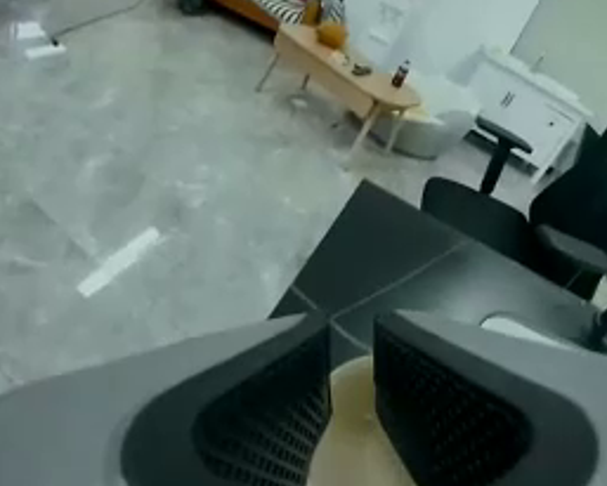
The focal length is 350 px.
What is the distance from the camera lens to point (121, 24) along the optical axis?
2.11 m

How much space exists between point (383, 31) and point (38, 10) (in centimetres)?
267.9

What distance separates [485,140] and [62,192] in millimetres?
3039

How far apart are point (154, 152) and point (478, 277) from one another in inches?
56.11

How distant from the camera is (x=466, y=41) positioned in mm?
2623

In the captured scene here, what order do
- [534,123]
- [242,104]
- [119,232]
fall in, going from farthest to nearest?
1. [534,123]
2. [242,104]
3. [119,232]

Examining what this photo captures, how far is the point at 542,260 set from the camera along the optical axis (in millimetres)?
1055

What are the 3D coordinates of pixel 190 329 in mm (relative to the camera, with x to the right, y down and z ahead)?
(-331, 260, 1078)

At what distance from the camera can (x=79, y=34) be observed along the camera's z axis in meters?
1.85

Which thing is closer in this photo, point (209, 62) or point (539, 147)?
point (209, 62)

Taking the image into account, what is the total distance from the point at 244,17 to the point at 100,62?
185.5 centimetres

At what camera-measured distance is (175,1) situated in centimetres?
276.9

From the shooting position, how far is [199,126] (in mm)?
1703

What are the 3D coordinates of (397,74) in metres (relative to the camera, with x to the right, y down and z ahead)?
(0.509, -0.907, 1.736)

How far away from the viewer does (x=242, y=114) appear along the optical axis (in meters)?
1.91

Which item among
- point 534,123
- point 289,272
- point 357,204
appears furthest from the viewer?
point 534,123

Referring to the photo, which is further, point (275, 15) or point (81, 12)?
point (275, 15)

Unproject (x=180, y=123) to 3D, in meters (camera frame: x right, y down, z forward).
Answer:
(-0.617, -0.558, 1.662)

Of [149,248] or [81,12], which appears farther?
[81,12]

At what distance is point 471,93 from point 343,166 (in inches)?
51.45

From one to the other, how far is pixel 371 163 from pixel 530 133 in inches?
63.91

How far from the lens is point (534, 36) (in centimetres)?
238.6

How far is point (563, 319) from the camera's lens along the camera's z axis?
39.6 cm
